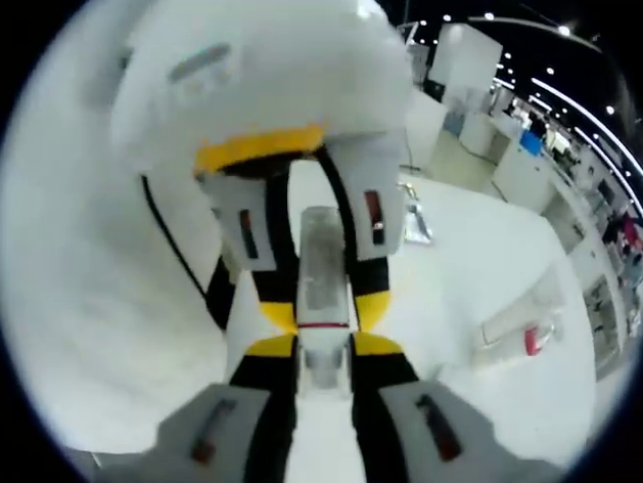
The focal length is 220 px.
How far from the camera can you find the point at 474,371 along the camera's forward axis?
233 millimetres

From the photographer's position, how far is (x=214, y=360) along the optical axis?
23.2 centimetres

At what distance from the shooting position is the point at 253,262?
11.4cm

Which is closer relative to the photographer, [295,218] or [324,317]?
[324,317]

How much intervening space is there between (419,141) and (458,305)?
193.9 cm

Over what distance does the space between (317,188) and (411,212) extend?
21.6cm

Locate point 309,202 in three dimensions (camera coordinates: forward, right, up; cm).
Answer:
(43.1, -2.5, 8.0)

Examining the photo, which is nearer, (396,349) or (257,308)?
(396,349)

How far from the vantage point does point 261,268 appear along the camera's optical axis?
11.6 centimetres

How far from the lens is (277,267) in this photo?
11.5cm

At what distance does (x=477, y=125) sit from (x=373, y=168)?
385.2 centimetres

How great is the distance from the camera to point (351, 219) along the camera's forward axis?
0.099 meters

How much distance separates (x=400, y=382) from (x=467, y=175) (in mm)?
2895

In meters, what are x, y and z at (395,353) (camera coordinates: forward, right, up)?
(0.084, 0.034, -0.052)

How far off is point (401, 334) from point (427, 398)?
25.8 centimetres

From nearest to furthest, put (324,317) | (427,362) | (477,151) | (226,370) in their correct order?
(324,317), (226,370), (427,362), (477,151)

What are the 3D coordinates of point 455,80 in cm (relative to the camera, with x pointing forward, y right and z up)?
(254.0, 250.2, 301.9)

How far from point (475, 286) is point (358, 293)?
36.0cm

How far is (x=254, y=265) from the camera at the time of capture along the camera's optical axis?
0.115 meters

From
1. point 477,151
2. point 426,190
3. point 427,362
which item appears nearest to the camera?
point 427,362

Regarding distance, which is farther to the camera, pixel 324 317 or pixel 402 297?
pixel 402 297

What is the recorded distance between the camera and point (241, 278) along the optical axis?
1.031 ft

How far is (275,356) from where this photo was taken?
0.087 metres
